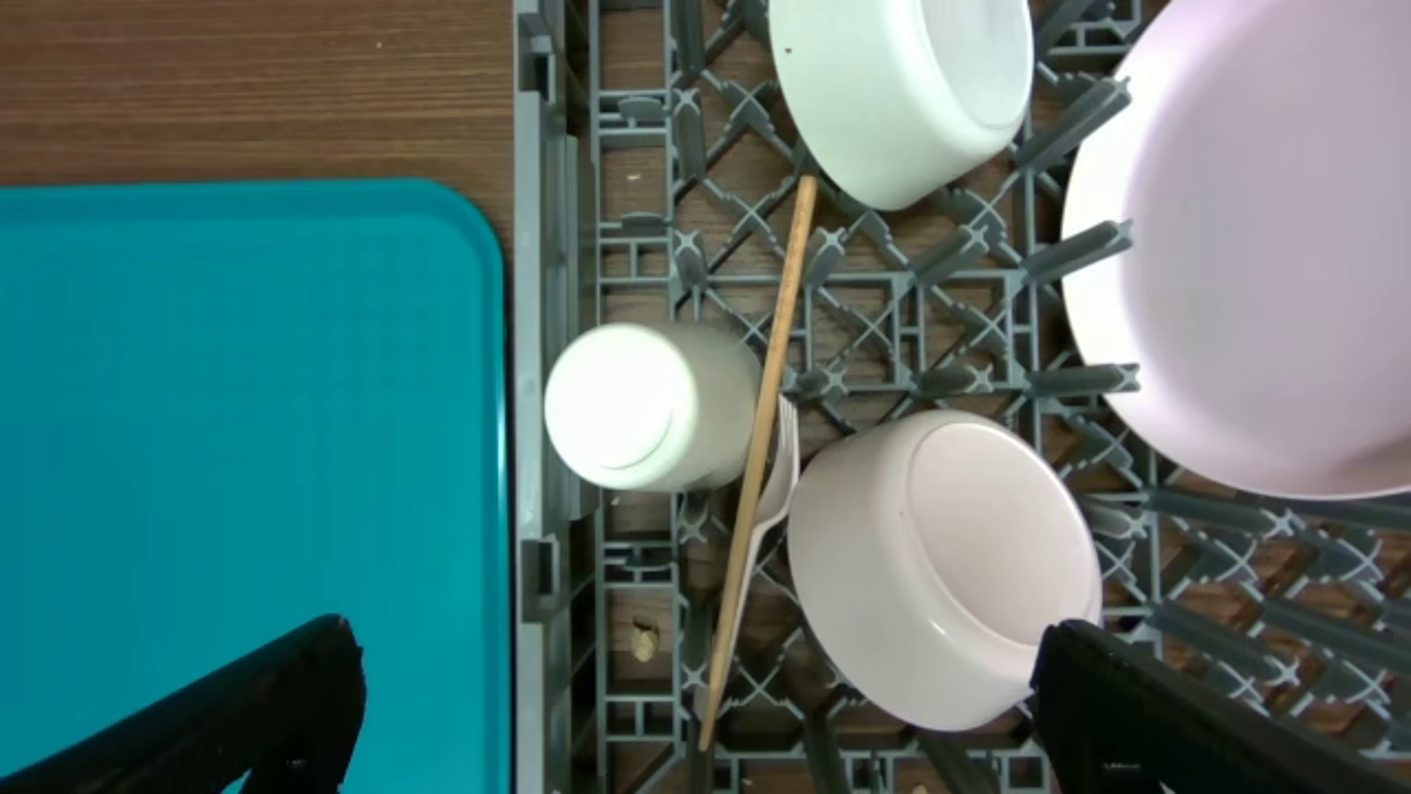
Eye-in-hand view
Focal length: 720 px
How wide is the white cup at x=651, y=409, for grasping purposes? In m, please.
around 0.06 m
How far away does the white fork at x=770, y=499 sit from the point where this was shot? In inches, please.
around 11 in
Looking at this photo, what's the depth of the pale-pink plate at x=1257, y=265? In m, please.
around 0.25 m
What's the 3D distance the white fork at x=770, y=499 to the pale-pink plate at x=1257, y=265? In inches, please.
around 8 in
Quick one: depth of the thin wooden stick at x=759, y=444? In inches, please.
around 11 in
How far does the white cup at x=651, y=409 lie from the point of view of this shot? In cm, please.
around 24 cm
